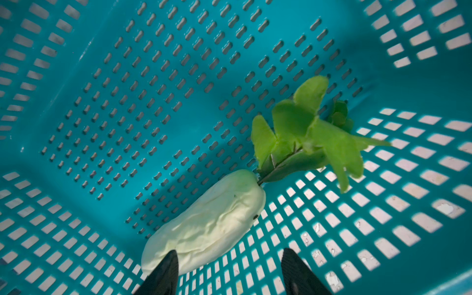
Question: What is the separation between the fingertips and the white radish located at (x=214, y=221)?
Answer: Around 0.037 m.

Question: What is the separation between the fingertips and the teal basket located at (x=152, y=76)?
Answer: Around 0.143 m.

